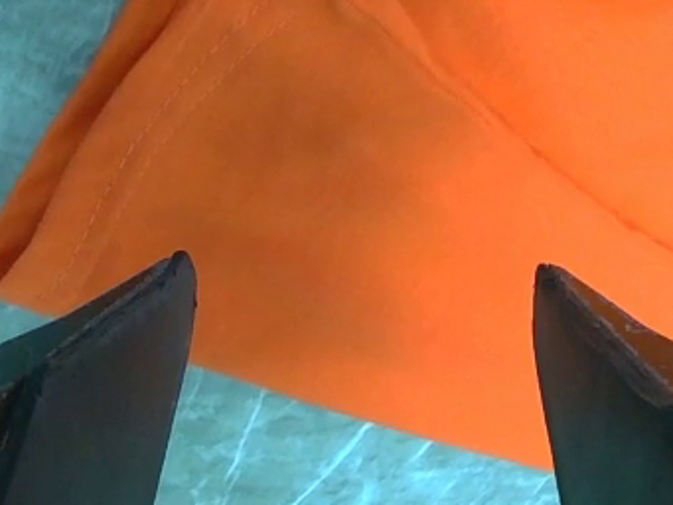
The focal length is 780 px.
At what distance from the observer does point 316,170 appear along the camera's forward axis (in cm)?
22.2

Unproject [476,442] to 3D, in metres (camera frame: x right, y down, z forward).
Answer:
(0.055, 0.074, 0.307)

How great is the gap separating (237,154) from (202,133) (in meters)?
0.012

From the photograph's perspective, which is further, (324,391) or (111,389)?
(324,391)

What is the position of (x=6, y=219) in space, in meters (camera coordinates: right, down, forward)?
(-0.081, -0.008, 0.195)

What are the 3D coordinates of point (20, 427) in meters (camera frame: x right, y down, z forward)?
(-0.033, 0.018, 0.086)

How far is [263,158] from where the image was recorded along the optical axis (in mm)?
213

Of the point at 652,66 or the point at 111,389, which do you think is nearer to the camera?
the point at 111,389

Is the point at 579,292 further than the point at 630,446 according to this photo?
Yes

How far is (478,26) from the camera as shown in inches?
8.64

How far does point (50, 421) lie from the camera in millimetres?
93

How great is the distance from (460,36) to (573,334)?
0.418 ft

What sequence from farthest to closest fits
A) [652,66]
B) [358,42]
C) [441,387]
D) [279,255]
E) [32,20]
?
[441,387] → [652,66] → [279,255] → [358,42] → [32,20]

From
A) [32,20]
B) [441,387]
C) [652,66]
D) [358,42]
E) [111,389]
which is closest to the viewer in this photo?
[111,389]

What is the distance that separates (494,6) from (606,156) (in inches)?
3.09

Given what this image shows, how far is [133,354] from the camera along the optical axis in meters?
0.120

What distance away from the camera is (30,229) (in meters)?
0.195

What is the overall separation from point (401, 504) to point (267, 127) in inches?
6.68

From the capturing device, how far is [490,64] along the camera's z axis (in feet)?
0.746

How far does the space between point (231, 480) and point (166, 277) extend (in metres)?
0.148

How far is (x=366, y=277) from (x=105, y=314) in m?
0.140

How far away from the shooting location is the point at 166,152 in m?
0.201

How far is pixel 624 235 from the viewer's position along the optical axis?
287 millimetres
